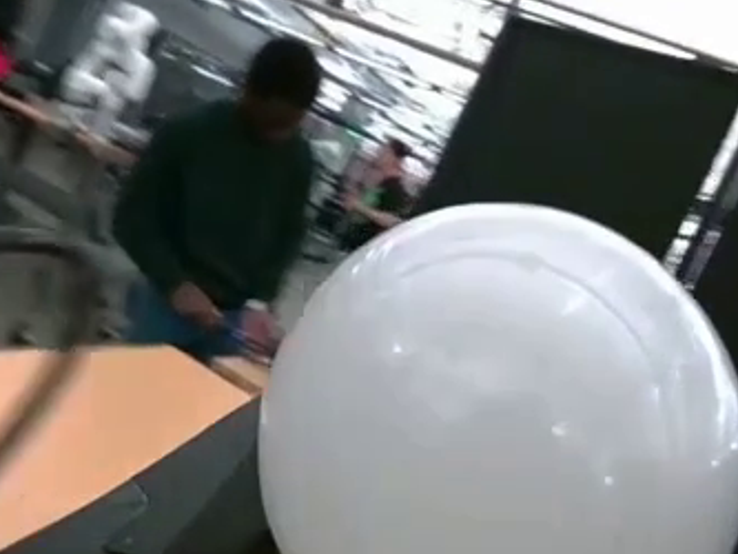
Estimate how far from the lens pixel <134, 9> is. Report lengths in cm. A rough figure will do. 305 cm.
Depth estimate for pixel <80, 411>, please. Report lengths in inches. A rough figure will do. Estimated at 40 in.
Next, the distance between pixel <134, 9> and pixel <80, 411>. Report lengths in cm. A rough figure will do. Approximately 248 cm.
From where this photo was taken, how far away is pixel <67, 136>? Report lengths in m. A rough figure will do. Its depth is about 3.14 m.
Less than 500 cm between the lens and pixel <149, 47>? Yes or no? Yes
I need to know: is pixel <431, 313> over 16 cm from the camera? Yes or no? No
